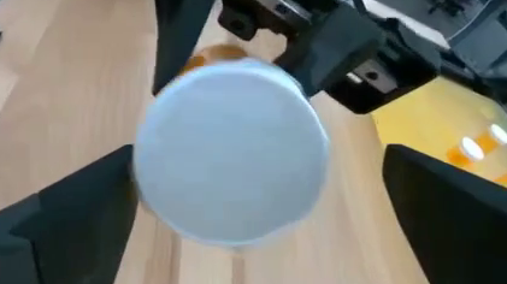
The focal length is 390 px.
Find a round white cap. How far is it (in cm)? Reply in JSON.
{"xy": [231, 143], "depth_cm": 9.1}
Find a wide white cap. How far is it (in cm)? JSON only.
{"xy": [470, 148], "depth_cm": 40.7}
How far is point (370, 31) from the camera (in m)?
0.18
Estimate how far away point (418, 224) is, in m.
0.09
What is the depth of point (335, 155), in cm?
40.3
